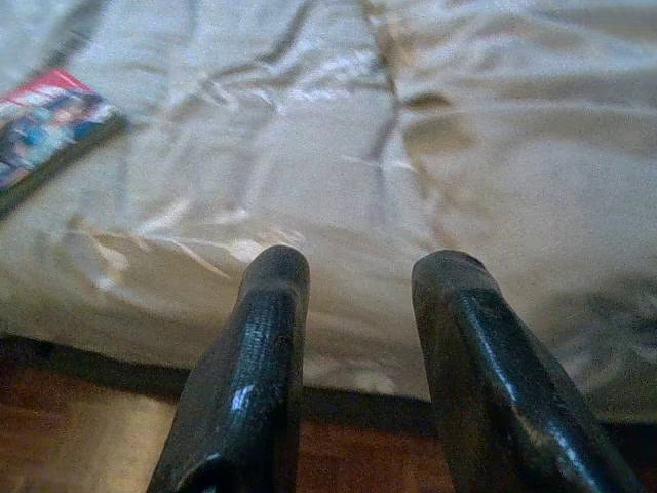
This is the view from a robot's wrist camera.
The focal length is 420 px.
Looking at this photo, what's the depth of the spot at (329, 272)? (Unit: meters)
Roughly 0.371 m.
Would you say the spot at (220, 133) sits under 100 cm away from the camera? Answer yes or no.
Yes.
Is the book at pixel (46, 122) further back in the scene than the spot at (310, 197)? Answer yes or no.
Yes.
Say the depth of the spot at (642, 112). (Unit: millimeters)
Roughly 270 mm.
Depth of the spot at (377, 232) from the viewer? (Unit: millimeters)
Roughly 376 mm.
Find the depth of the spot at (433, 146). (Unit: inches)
Roughly 12.8 in.
